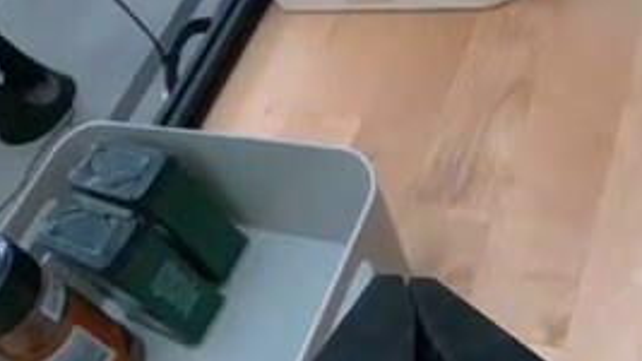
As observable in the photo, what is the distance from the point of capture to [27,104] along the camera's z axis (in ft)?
6.78

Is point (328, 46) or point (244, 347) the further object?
point (328, 46)

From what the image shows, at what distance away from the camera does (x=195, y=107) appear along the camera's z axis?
0.50m

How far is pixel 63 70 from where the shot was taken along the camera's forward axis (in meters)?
2.23

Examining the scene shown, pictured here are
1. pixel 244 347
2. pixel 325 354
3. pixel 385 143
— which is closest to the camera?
pixel 325 354

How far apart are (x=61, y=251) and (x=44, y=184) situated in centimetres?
5.9

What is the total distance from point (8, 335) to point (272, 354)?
12.1 cm

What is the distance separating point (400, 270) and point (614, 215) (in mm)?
100

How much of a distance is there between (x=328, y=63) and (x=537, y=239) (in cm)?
18.9

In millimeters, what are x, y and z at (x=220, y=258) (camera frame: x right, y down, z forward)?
(-51, 40, 398)

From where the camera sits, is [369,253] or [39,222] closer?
[369,253]

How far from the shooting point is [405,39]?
47.3 centimetres

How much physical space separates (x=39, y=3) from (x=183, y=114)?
2.25 meters

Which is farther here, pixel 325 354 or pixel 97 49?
pixel 97 49

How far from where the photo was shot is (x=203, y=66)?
0.51 meters

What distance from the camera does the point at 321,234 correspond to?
1.308 feet

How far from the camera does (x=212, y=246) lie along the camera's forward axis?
391 mm

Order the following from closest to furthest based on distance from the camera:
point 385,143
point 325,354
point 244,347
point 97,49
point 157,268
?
point 325,354, point 157,268, point 244,347, point 385,143, point 97,49

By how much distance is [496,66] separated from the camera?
0.43 metres

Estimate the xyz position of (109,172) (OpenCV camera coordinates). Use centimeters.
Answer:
(-10.2, -0.4, 37.6)

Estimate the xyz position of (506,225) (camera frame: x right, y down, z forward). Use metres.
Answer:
(0.088, 0.021, 0.370)

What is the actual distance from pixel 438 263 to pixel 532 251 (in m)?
0.04

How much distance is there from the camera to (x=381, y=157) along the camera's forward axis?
16.77 inches
